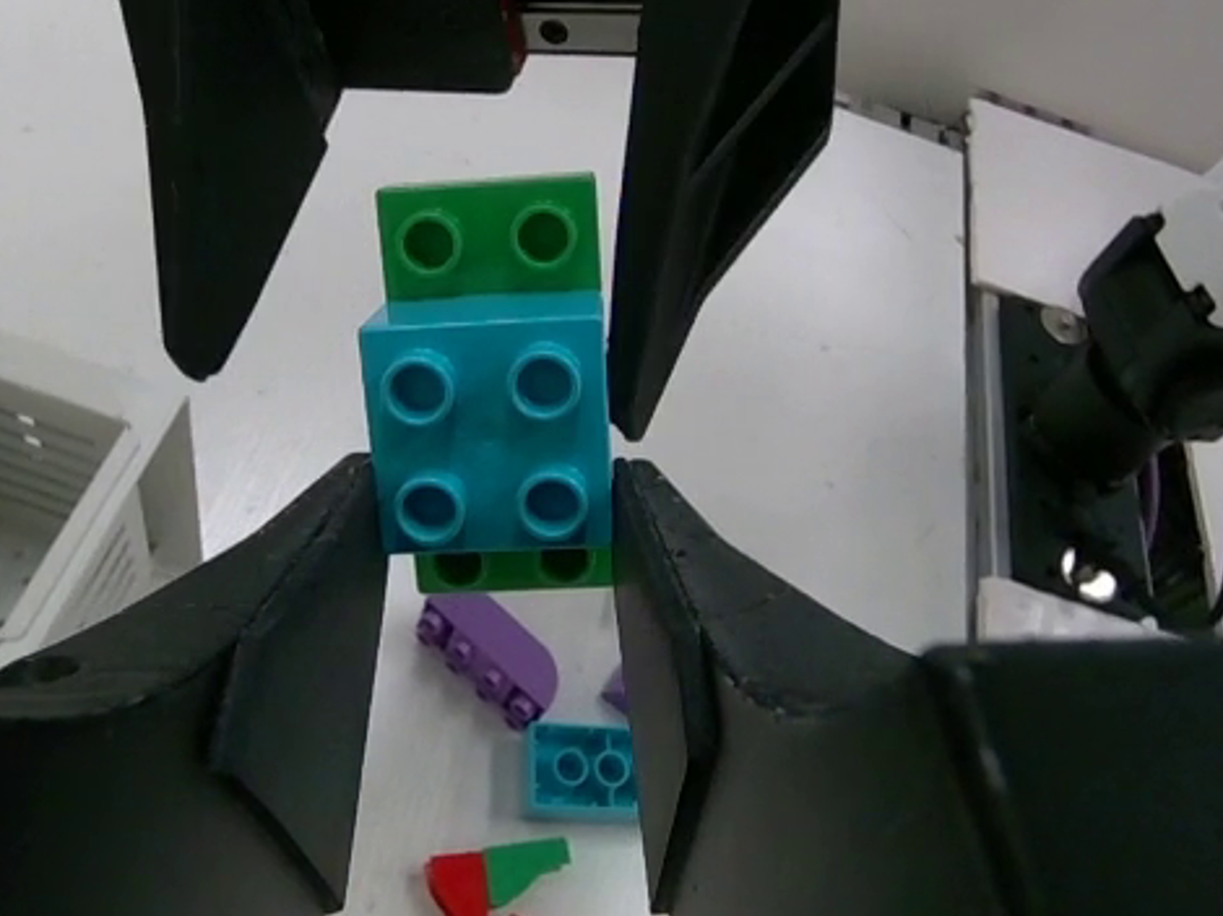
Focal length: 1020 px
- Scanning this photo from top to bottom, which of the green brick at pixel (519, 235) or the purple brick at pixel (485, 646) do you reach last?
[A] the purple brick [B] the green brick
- A
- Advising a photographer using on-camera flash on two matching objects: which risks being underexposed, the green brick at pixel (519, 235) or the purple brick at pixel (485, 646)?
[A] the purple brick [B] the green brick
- A
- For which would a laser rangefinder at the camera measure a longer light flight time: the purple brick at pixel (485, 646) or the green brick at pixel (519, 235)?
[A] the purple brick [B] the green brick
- A
